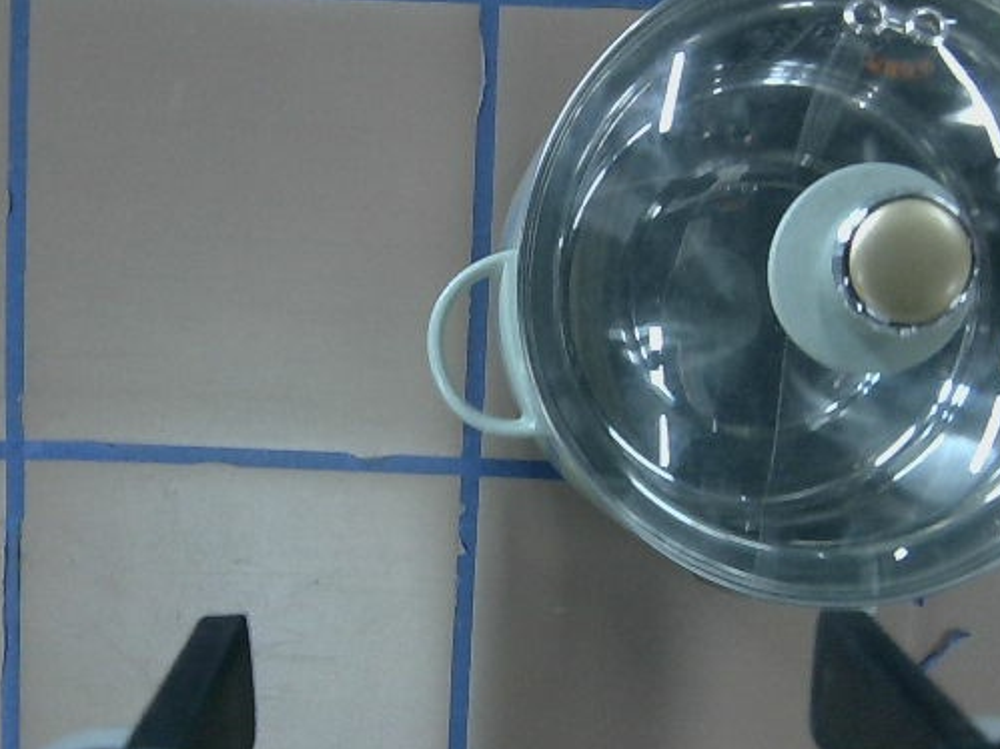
> What is the forward (approach-axis) distance from the jaw tips to the pot at <792, 263> in millimetres? A rough figure will do.
Something like 170 mm.
> Which way is the pot at <792, 263> from the fingertips, left or right, and how far in millimetres? A rough figure will do.
Roughly 94 mm right for the pot at <792, 263>.
> up or down in the cam view to aim at the pot at <792, 263>
Head up to aim at the pot at <792, 263>.
